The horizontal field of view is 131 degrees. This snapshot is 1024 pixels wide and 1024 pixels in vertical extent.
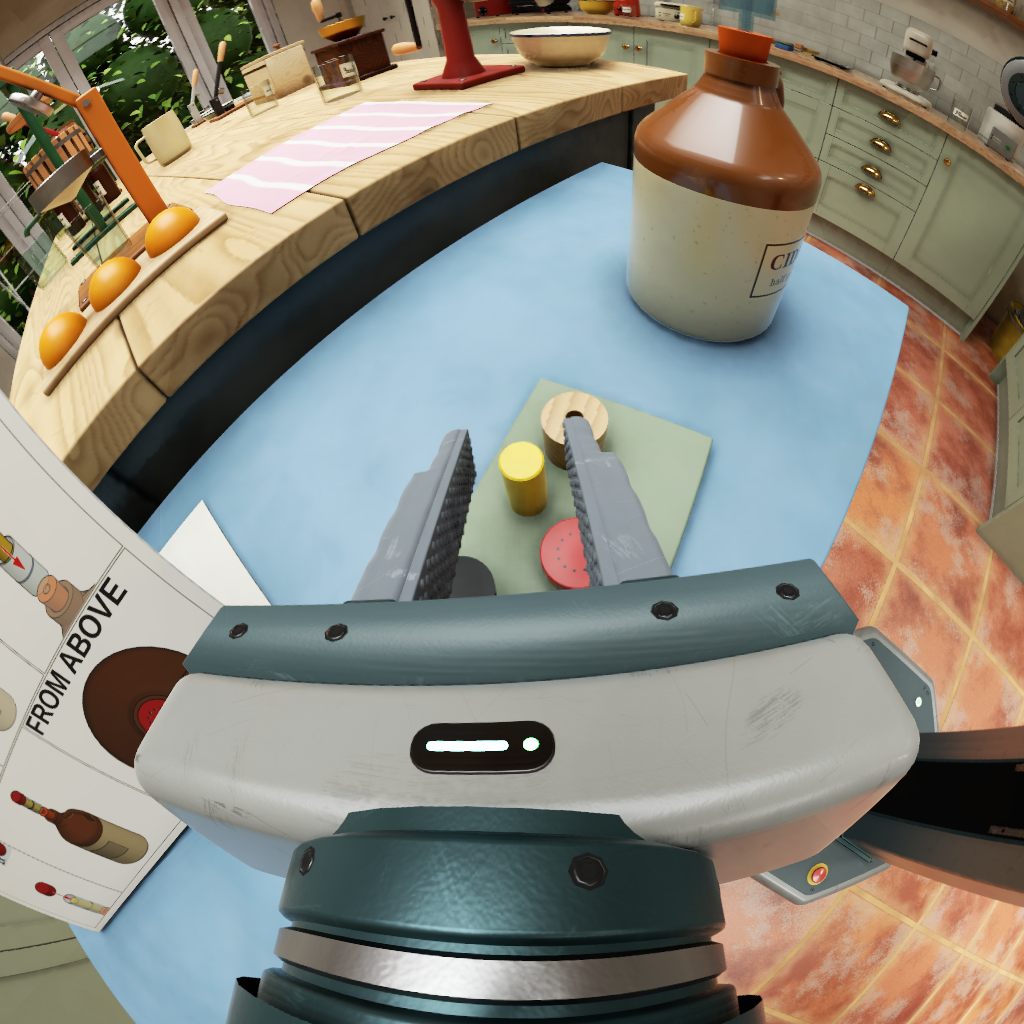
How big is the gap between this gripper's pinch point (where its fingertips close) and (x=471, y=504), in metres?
0.08

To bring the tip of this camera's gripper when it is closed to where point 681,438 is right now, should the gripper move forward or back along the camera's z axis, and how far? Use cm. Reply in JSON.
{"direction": "forward", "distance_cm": 7.4}

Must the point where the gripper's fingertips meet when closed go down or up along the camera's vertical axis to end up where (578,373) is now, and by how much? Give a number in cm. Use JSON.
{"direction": "up", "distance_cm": 7.3}

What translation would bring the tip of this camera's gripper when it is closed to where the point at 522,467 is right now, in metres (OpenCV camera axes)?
(0.002, 0.007, 0.024)

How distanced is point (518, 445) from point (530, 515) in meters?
0.05

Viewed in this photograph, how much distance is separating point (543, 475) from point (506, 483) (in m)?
0.02

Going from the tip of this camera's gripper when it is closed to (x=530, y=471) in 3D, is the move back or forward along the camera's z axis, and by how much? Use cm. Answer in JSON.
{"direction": "forward", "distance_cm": 2.3}

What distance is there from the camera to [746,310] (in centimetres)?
28.4

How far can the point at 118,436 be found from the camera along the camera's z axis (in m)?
0.26

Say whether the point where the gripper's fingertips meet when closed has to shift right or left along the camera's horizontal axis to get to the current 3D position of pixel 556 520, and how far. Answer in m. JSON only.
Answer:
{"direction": "right", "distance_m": 0.024}

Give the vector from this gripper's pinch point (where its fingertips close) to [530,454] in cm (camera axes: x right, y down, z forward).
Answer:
(0.7, 0.0, 2.7)

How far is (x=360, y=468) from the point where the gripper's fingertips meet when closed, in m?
0.15

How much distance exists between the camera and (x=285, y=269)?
30.4 centimetres

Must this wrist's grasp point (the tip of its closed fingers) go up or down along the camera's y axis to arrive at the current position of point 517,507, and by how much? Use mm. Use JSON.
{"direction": "down", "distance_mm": 27}

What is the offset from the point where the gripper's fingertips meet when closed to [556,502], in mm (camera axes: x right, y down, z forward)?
(24, 24, 66)

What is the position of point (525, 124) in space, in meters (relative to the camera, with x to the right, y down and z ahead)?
(0.015, -0.427, 0.364)

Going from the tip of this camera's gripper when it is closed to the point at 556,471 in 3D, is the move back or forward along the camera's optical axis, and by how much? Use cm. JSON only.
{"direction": "forward", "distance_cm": 7.5}

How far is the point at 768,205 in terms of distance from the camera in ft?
0.66

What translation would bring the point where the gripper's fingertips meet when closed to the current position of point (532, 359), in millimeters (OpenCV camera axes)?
(13, -87, 126)
